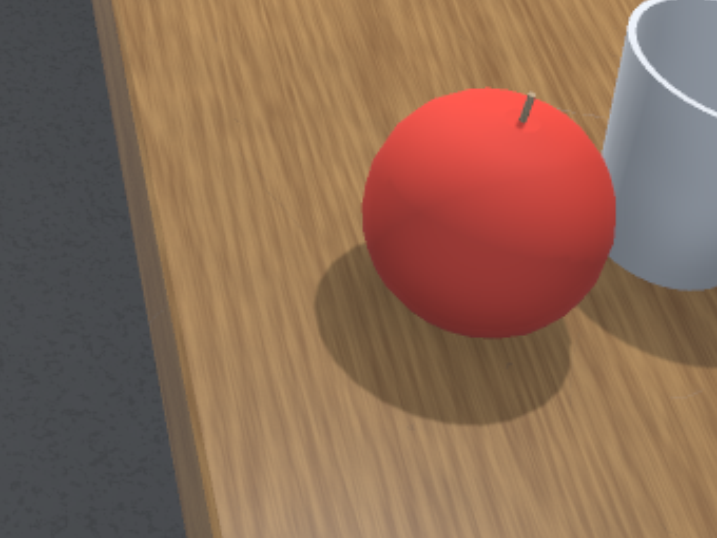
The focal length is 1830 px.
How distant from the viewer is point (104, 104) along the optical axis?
1925 mm

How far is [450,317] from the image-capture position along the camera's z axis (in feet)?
1.89

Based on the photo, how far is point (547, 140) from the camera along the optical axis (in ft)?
1.86

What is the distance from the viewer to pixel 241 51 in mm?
702

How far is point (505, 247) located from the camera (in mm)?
556

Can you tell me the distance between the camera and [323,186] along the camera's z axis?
0.65 metres

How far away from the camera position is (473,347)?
60.3 centimetres
